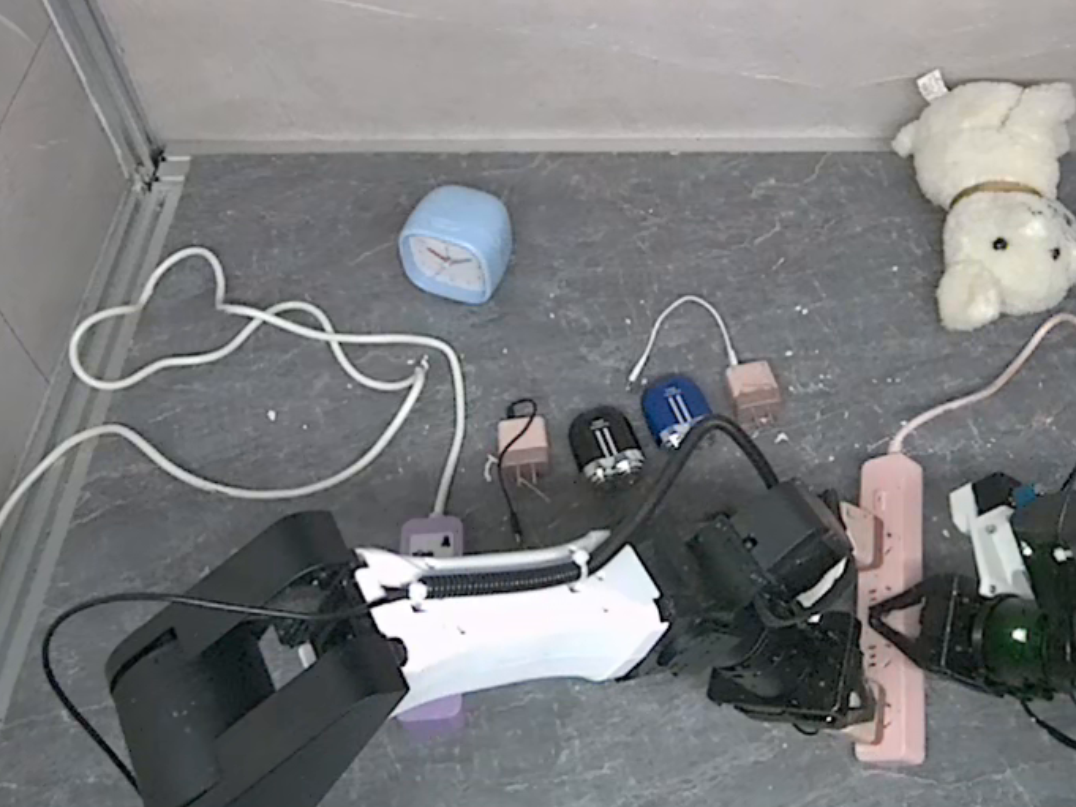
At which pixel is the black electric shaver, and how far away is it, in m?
(607, 449), 0.965 m
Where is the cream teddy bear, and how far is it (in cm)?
(1012, 239), 105.1 cm
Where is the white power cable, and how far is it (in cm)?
(343, 343), 106.4 cm
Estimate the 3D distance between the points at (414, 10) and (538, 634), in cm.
75.2
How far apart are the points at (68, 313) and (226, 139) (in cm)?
29.5
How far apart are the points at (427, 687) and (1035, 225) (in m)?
0.745
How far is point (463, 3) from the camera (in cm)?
112.9
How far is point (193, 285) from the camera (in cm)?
111.9
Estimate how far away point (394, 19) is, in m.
1.150
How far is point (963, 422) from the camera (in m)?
1.023
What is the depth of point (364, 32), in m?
1.154
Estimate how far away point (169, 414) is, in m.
1.030
